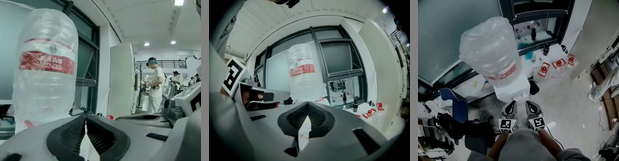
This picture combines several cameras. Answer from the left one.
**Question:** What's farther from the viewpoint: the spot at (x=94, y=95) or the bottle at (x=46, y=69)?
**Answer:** spot at (x=94, y=95)

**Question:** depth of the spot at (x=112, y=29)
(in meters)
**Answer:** 1.660

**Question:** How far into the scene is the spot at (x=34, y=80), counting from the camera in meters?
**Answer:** 0.123

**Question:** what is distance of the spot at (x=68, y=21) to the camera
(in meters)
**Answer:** 0.194

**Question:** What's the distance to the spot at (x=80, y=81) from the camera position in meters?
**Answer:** 1.036

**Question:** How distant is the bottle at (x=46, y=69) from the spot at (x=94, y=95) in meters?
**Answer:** 1.301

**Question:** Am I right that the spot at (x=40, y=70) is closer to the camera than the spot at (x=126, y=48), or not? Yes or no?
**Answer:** yes

